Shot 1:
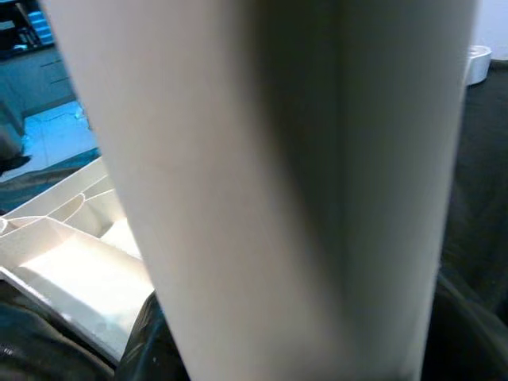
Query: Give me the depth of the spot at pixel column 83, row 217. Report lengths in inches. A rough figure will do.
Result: 12 inches
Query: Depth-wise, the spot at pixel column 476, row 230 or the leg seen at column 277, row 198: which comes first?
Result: the leg seen at column 277, row 198
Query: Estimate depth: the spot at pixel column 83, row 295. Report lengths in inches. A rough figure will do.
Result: 9 inches
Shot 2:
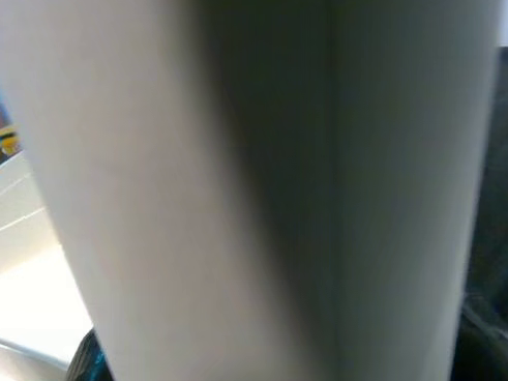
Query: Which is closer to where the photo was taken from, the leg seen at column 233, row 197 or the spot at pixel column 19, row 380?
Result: the leg seen at column 233, row 197
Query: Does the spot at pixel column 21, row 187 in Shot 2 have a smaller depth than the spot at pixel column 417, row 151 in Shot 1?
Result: no
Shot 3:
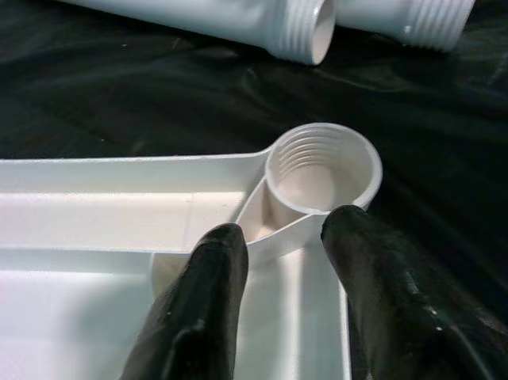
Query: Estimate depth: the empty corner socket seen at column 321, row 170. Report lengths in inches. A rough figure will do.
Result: 7 inches
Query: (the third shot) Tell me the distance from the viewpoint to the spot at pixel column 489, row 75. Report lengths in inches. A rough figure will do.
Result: 9 inches
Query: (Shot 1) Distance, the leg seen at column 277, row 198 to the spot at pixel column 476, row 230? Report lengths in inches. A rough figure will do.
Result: 13 inches
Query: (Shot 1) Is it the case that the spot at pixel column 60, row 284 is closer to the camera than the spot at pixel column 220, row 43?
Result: no
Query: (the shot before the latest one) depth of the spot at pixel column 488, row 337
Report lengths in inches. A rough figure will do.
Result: 3 inches
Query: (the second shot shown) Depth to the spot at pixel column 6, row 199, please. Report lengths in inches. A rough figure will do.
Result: 15 inches
